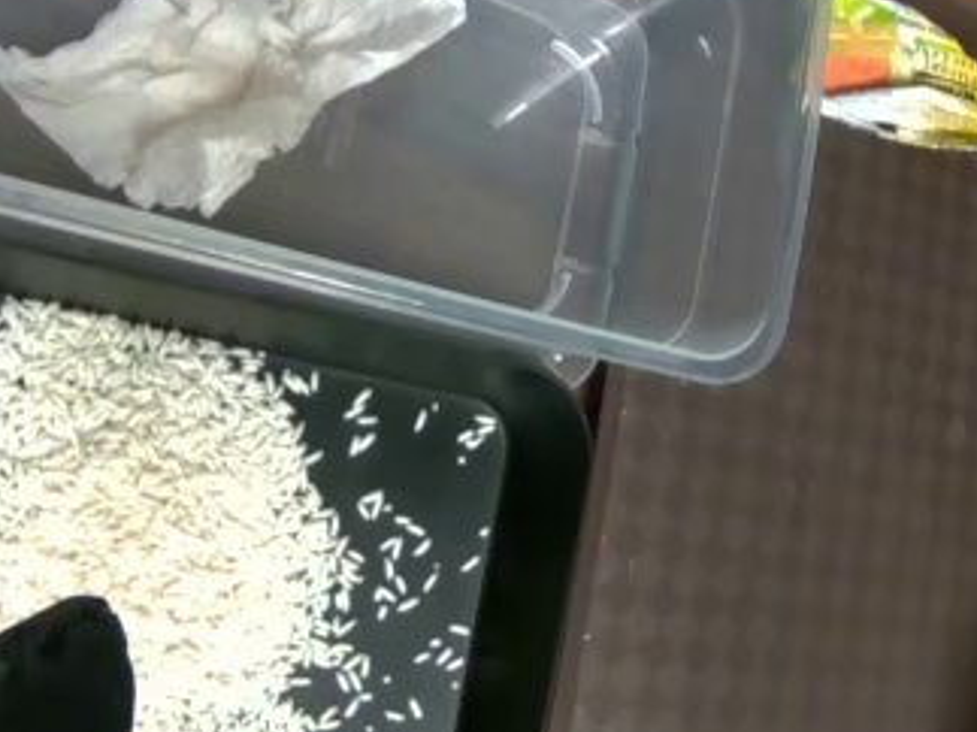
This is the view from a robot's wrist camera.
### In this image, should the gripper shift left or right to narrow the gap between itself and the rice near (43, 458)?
Left.

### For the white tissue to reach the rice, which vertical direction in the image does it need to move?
Down.

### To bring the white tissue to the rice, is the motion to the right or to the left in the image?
Left.

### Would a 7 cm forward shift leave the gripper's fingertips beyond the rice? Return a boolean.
False

